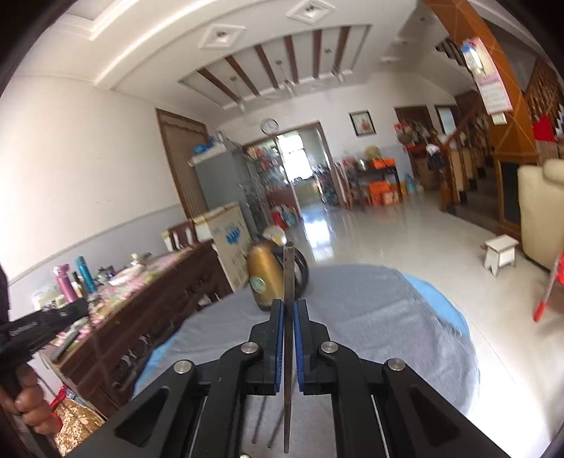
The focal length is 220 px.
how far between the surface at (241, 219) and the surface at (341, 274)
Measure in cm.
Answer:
Best guess: 221 centimetres.
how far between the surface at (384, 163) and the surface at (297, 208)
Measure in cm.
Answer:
Best guess: 214 centimetres.
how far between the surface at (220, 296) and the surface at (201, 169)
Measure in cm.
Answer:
Best guess: 249 centimetres.
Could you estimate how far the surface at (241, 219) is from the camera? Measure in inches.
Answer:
108 inches or so.
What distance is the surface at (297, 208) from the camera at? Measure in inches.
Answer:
Somewhere near 189 inches.
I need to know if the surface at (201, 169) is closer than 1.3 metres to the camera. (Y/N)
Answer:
N
